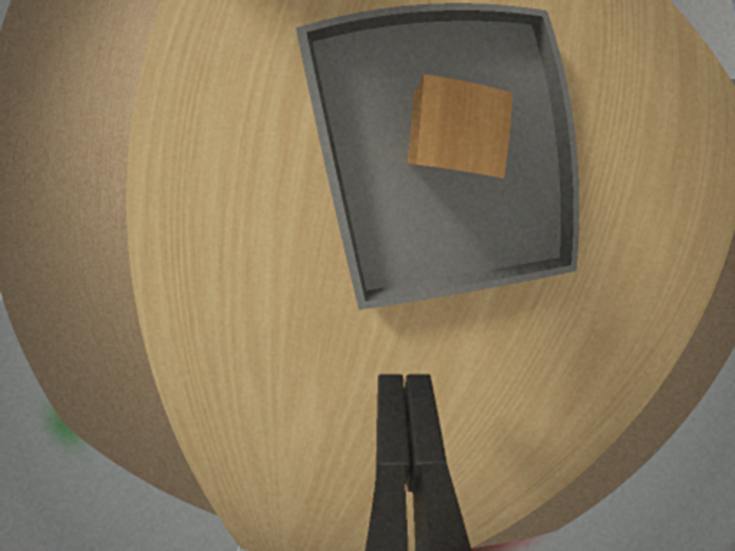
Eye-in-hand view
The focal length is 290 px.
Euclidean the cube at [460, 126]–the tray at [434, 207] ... 0.047 metres
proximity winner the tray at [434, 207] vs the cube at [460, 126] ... the cube
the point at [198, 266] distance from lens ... 0.150 metres
